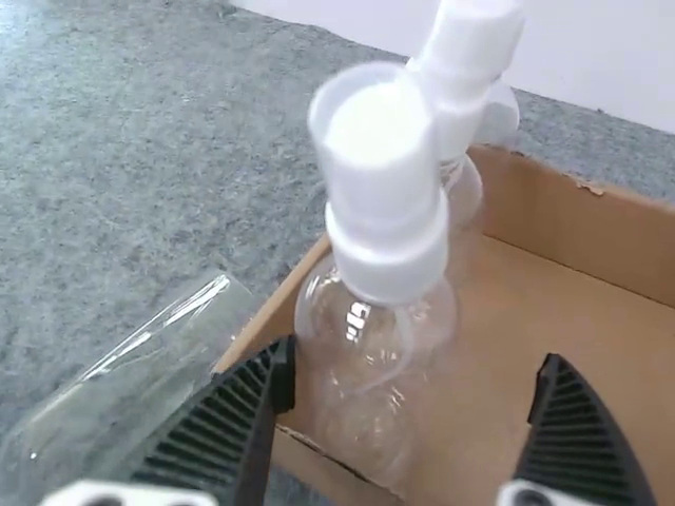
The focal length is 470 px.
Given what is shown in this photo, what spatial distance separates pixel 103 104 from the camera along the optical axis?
0.331m

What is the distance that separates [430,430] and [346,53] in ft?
1.027

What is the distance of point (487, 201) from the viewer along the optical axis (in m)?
0.241

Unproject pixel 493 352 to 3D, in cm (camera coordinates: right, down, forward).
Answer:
(6.4, 4.3, 20.8)

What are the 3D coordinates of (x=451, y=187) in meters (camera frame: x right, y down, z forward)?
(0.030, -0.019, 0.138)

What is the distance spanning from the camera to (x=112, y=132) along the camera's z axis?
1.016 feet

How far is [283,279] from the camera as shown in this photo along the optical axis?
233 millimetres

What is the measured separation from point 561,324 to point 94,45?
40.2cm

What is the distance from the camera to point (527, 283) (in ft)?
0.769

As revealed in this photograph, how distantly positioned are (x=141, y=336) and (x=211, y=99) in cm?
19.4

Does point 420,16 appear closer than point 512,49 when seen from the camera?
No

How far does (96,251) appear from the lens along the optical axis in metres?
0.242

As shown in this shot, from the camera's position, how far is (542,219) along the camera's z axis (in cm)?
23.1

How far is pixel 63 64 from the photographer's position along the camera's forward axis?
36.6cm

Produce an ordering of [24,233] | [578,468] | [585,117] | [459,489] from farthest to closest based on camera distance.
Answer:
[585,117], [24,233], [459,489], [578,468]

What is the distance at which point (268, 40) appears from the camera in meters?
0.400

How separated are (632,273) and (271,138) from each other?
0.720 feet

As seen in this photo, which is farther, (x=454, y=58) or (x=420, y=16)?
(x=420, y=16)

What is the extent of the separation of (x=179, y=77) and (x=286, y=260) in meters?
0.203

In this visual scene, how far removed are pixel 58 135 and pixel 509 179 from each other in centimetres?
27.7

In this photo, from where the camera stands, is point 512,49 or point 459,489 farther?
point 459,489

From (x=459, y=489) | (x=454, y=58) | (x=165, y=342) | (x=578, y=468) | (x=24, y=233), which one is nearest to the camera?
(x=578, y=468)

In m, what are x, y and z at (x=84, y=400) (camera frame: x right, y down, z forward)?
(-0.104, 0.058, 0.190)
